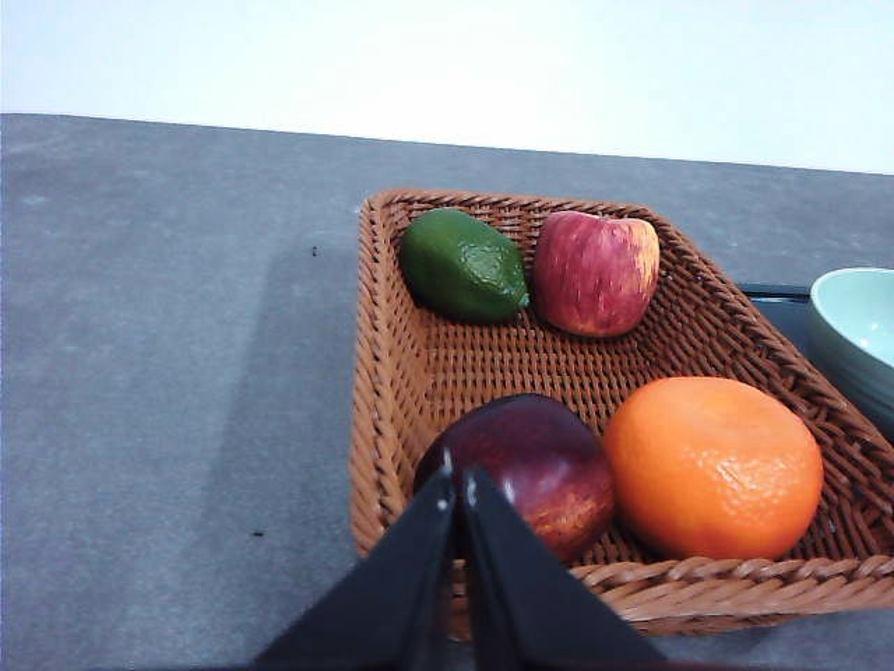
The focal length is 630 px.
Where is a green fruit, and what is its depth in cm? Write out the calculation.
Position in the image: (461, 266)
Endpoints: (407, 231), (521, 307)
Span in the image = sqrt((521 - 407)**2 + (307 - 231)**2) = 137 px
Real span ~ 7.9 cm
Depth = focal length * real span / span in the image = 630 * 7.9 / 137 = 36.3 cm
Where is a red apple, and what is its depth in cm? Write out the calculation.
Position in the image: (594, 262)
Endpoints: (534, 268), (655, 282)
Span in the image = sqrt((655 - 534)**2 + (282 - 268)**2) = 122 px
Real span ~ 6.6 cm
Depth = focal length * real span / span in the image = 630 * 6.6 / 122 = 34.1 cm
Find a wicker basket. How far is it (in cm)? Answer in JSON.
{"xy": [426, 369], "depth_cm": 33.1}
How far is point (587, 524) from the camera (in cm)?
20.3
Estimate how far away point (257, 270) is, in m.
0.42
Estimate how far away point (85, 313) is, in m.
0.36
